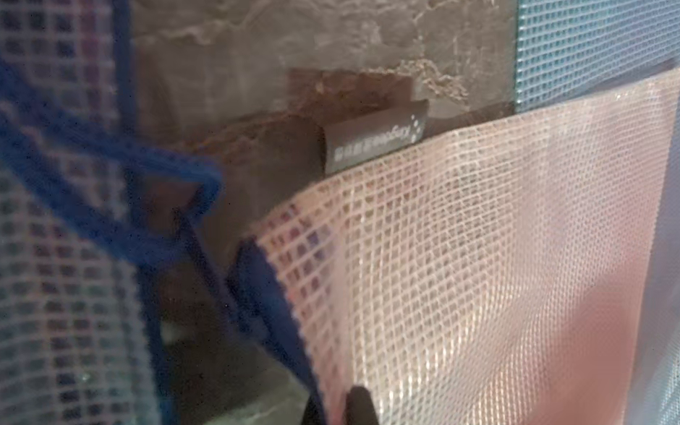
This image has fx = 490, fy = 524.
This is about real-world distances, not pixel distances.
- How long would a straight line from the spot at pixel (x=398, y=79) to the spot at pixel (x=179, y=88) be? Roughly is fine. Use a full sentence.
- Taking depth into account, the spot at pixel (x=398, y=79) and the spot at pixel (x=179, y=88) are 5 centimeters apart.
- Is it the case that the spot at pixel (x=644, y=7) lies farther from the camera than the spot at pixel (x=398, y=79)? Reply YES or NO.
- YES
- Say whether the spot at pixel (x=508, y=254) is located less than 35 centimeters from the camera that shot this. Reply YES or NO.
- YES
- which of the spot at pixel (x=405, y=273) and the spot at pixel (x=71, y=357) does the camera see from farther away
Use a full sentence.
- In terms of distance to the camera, between the spot at pixel (x=405, y=273) and the spot at pixel (x=71, y=357) the larger belongs to the spot at pixel (x=405, y=273).
- Please tell me the depth of the spot at pixel (x=336, y=223) as seen from the camera. Roughly is fine. Use a full sentence.
- Along the camera's viewing axis, the spot at pixel (x=336, y=223) is 10 centimeters out.
- What is the depth value of the spot at pixel (x=179, y=88)? Roughly is fine. Answer in a sentence.
- The camera's distance to the spot at pixel (x=179, y=88) comes out to 8 centimeters.
- Not the pixel distance, the real one: how far is the spot at pixel (x=71, y=357) from the spot at pixel (x=644, y=7)? Roughly is fine. Use a full sentence.
- The 3D distance between the spot at pixel (x=71, y=357) and the spot at pixel (x=644, y=7) comes to 21 centimeters.
